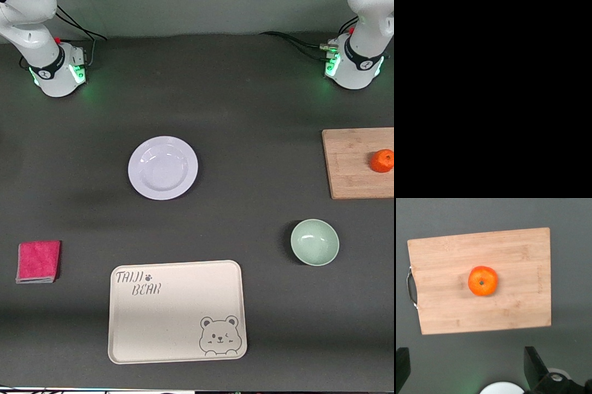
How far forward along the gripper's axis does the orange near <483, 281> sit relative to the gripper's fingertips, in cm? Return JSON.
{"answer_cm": 25.6}
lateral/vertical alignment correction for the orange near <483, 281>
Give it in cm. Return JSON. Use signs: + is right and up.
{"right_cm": 1.7, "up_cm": 4.9}
